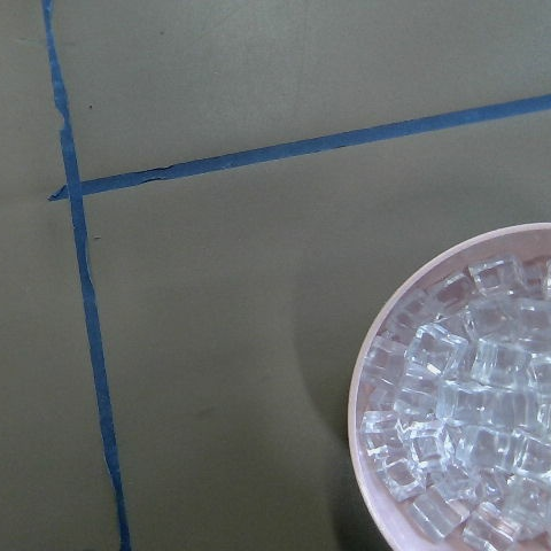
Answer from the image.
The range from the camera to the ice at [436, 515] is 0.30 m.
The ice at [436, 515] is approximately 0.03 m in width.
